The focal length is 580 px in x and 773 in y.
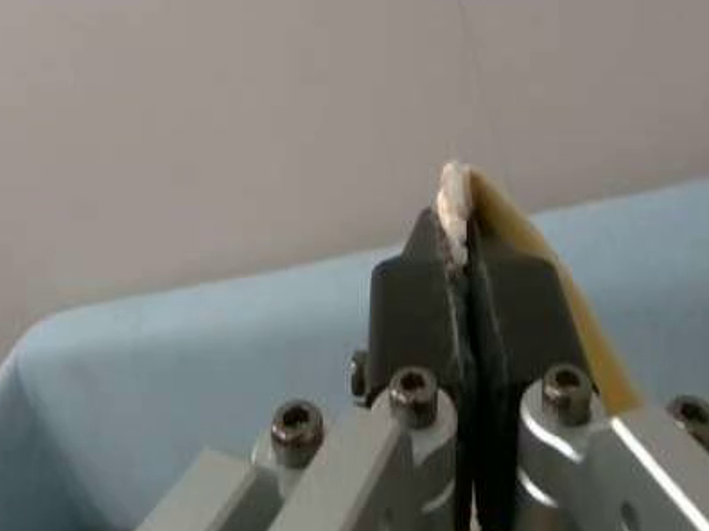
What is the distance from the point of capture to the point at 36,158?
1.161 metres

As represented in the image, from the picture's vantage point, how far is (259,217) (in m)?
0.883

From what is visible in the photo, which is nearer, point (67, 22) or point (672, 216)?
point (672, 216)

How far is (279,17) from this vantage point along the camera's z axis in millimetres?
720

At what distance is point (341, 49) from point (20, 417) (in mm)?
1019

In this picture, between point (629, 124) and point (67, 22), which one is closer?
point (629, 124)

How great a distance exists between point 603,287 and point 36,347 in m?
1.146

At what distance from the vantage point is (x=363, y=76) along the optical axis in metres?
0.691

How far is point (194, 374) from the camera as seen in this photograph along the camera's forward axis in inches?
35.95

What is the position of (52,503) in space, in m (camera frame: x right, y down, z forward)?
(-0.660, 0.392, 1.330)

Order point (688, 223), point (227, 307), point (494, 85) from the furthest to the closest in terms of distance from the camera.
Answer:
point (227, 307) > point (494, 85) > point (688, 223)

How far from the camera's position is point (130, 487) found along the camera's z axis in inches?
47.24

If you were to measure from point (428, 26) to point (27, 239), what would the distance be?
1.062m

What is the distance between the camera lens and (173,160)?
0.937m

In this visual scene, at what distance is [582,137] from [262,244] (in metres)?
0.500

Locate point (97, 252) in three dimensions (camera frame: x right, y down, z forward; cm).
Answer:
(-49.7, -2.0, 116.9)

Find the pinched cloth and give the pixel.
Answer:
[453, 194]

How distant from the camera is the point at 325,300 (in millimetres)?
717
